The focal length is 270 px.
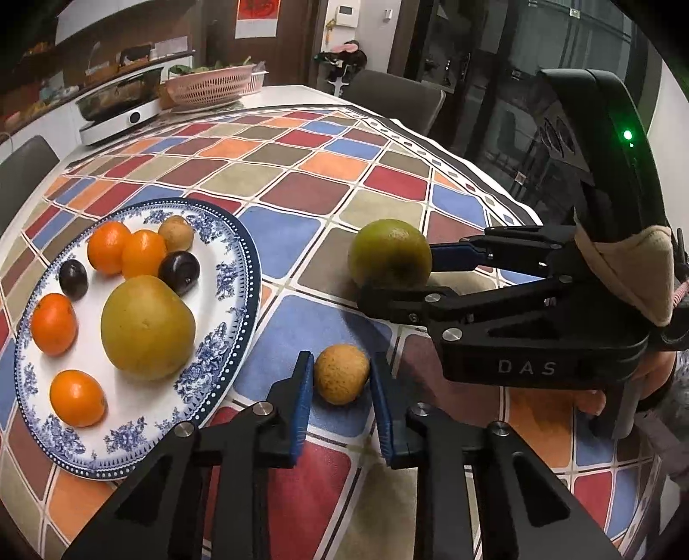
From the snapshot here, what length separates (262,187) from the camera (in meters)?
0.235

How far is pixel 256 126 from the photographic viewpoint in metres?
0.369

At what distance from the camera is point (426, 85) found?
1.602ft

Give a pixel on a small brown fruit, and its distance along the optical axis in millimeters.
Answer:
(342, 374), 108 millimeters

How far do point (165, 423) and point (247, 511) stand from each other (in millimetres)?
76

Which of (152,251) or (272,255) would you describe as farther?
(272,255)

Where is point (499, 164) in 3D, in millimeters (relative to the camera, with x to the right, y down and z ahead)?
(803, -653, 1055)

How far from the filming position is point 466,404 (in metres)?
0.126

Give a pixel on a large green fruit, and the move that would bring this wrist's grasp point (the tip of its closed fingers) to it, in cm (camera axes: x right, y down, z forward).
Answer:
(389,254), offset (2.5, -5.4, 0.4)

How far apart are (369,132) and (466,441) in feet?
1.553

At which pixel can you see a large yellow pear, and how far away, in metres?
[146, 329], 0.086 metres

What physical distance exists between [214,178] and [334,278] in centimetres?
18.7

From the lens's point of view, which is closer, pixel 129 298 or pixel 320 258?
pixel 129 298

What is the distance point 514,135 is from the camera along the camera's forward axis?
90.2cm

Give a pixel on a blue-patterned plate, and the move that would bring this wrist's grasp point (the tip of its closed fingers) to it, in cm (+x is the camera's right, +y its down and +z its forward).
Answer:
(232, 275), offset (-6.4, -4.5, 1.6)

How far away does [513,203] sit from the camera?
311 millimetres

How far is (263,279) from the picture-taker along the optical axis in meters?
0.163

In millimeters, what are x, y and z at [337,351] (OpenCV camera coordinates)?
(-2, 26, 115)

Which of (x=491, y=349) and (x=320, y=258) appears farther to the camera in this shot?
(x=320, y=258)

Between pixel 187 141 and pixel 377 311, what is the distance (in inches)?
16.03

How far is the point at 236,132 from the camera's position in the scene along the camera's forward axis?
13.68 inches
